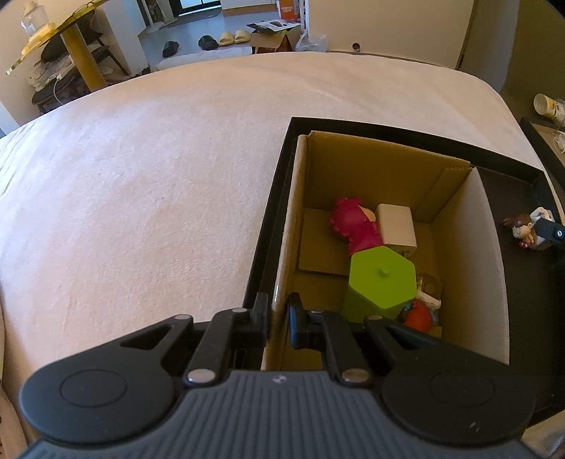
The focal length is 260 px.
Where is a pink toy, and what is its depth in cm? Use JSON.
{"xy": [350, 222], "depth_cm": 21.0}
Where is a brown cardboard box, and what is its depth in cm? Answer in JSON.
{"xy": [261, 42], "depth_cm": 110.2}
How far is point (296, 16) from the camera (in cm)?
136.8
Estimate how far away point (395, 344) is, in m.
0.07
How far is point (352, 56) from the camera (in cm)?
41.7
